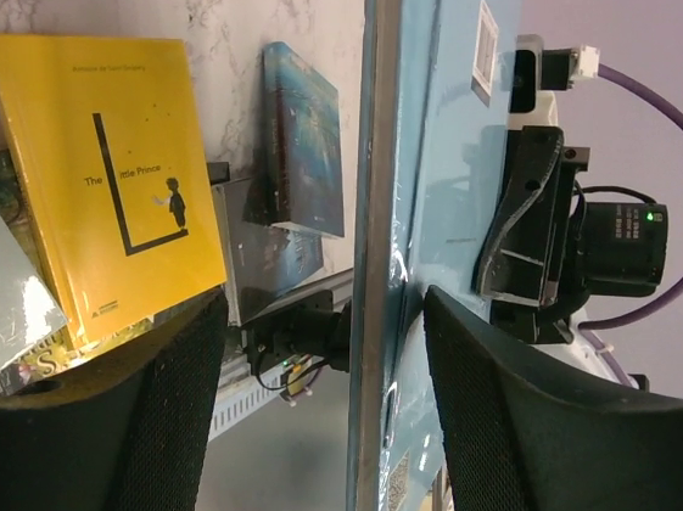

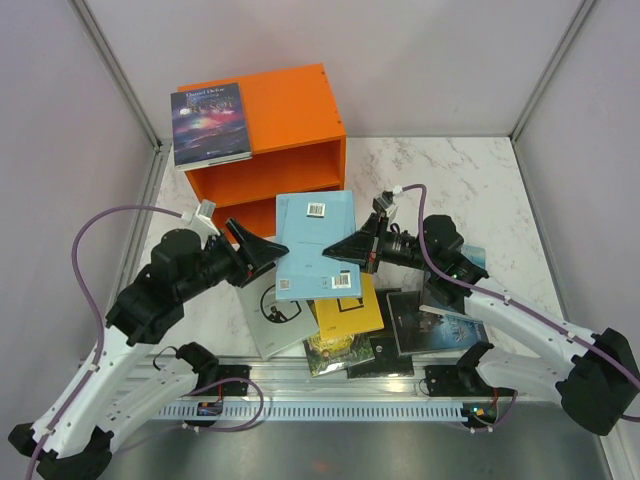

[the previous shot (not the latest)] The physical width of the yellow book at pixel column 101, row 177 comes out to 14.9 centimetres.
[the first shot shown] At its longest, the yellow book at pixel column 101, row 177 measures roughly 21.5 centimetres.
